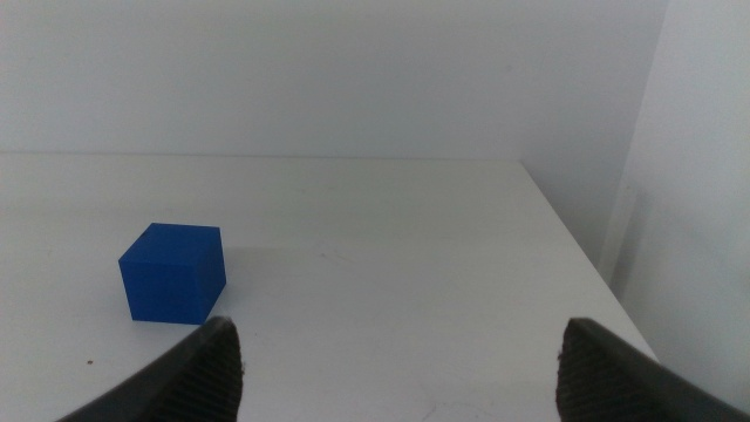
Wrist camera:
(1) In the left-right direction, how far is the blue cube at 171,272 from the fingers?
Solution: Left 14.0 cm
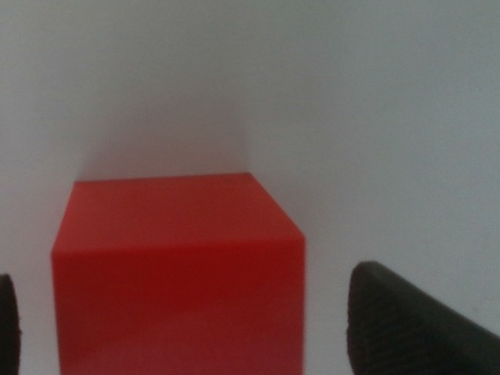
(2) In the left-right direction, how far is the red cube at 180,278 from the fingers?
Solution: Left 0.3 cm
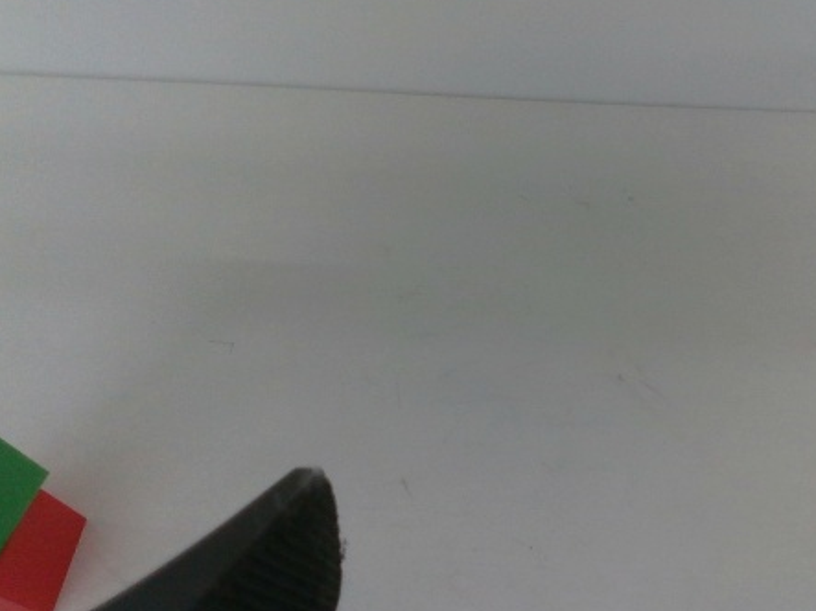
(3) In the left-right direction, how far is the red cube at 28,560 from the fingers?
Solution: Left 24.3 cm
